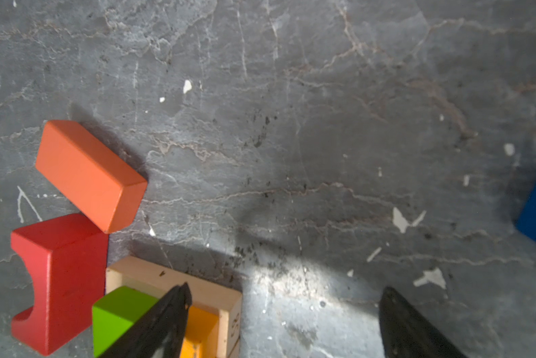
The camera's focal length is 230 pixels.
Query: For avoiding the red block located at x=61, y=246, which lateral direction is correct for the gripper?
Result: Right.
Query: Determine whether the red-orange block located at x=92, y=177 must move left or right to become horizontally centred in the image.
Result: Right.
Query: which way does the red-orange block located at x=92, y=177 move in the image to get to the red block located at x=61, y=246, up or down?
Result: Down.
